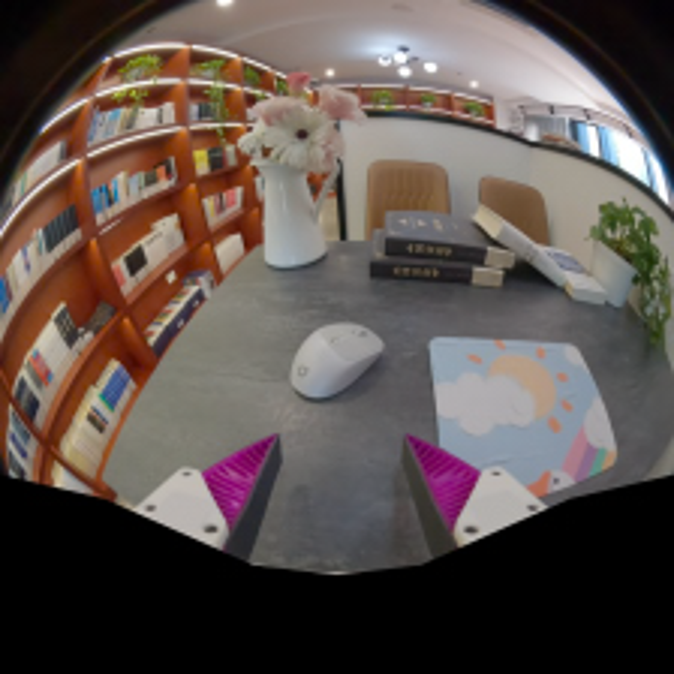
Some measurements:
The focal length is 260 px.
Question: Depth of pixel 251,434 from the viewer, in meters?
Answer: Approx. 0.229 meters

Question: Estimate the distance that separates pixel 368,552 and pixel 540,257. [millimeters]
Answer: Approx. 517 millimeters

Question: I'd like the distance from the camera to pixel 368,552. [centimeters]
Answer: Approx. 14.3 centimeters

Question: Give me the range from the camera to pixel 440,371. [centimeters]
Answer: Approx. 26.8 centimeters

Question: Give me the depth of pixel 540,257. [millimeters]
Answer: Approx. 362 millimeters

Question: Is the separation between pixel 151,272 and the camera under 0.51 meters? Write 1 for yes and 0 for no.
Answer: 0

